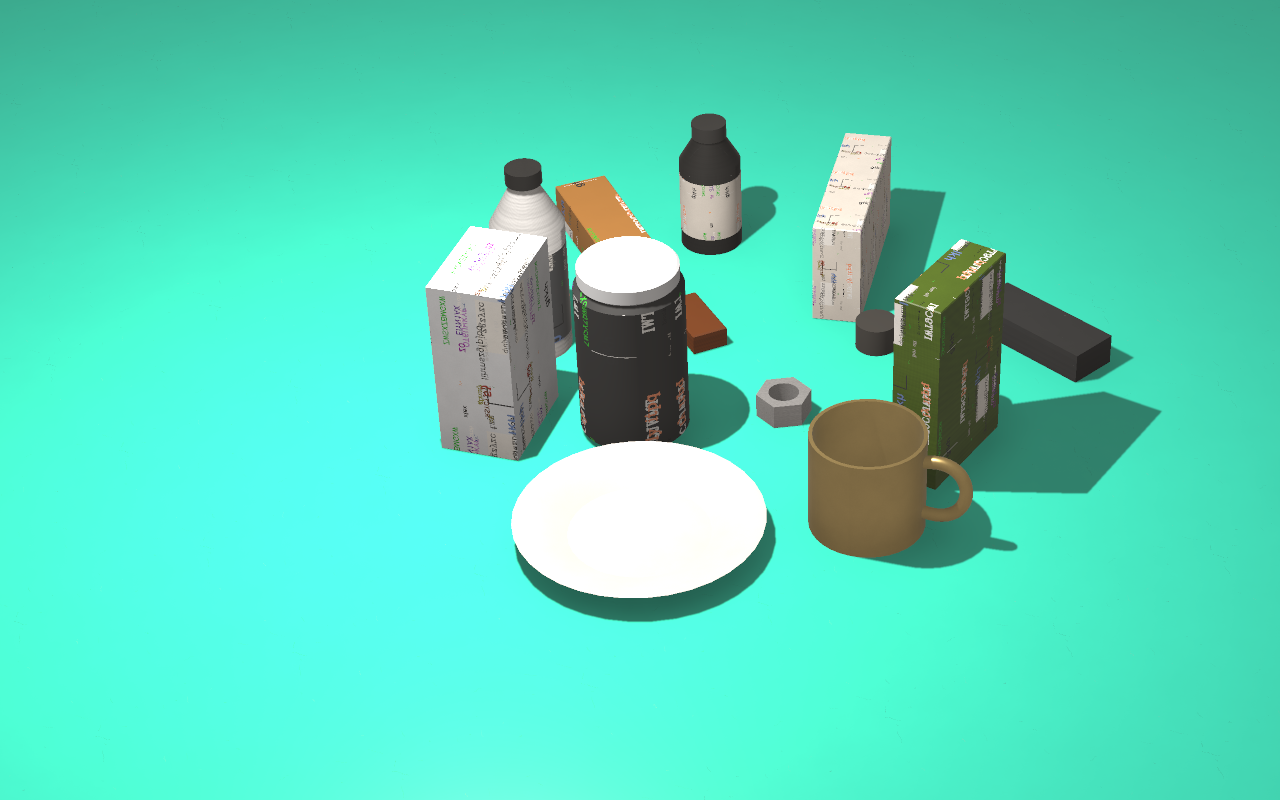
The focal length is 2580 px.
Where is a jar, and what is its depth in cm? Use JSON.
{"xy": [631, 341], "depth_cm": 195.0}
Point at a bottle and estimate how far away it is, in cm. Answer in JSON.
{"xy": [710, 189], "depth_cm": 221.2}
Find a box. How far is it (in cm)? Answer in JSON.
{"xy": [851, 227], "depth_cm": 210.8}
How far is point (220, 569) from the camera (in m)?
1.919
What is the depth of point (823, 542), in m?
1.912
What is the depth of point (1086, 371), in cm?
207.5
